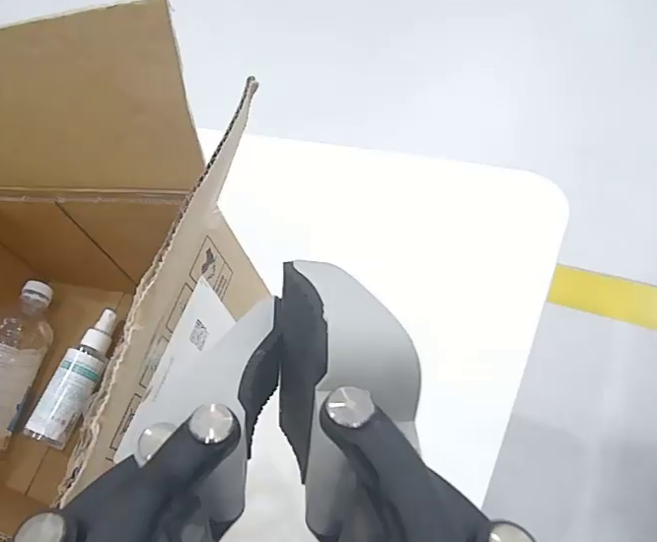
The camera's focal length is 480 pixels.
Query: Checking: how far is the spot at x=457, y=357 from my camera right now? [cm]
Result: 39 cm
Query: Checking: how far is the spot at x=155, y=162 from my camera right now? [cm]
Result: 32 cm
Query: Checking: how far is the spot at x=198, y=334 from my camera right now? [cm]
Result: 32 cm
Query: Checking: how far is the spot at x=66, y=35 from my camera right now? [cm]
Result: 26 cm
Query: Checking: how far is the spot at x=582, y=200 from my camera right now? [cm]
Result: 118 cm
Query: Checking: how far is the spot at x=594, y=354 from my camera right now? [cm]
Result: 97 cm
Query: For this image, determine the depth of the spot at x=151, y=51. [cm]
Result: 26 cm
